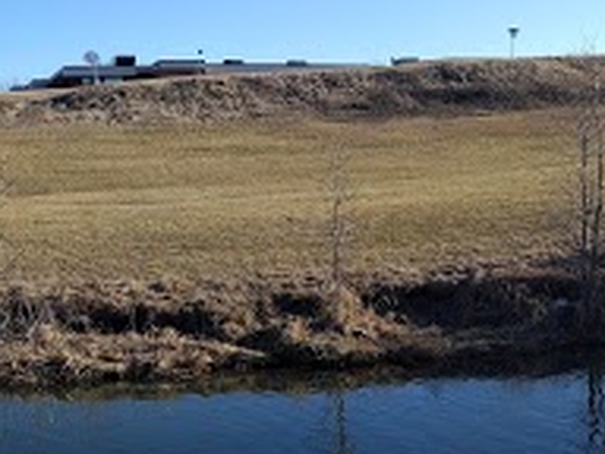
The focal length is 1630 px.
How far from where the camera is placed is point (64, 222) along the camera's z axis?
46.2m

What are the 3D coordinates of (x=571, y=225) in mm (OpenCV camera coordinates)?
(6538, -27, 43444)

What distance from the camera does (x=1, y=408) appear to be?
26.9 m

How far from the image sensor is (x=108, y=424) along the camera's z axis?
2611 centimetres

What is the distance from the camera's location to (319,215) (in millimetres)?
47142

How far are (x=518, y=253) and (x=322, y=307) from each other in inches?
265

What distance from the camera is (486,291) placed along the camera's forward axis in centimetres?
3696

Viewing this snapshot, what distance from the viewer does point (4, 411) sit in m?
26.6

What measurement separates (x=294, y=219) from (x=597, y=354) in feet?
44.2

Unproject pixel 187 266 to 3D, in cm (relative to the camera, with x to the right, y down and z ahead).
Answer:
(-272, 91, 3775)

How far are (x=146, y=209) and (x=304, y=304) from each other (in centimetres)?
1681

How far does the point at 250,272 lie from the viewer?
37126 millimetres

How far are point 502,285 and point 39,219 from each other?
1578 centimetres

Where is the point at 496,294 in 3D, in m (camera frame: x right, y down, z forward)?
(4.00, 1.48, 36.90)

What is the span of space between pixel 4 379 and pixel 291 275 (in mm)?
9521

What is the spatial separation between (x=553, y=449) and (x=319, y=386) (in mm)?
6520

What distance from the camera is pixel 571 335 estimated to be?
1401 inches

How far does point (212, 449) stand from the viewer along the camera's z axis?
24275 mm
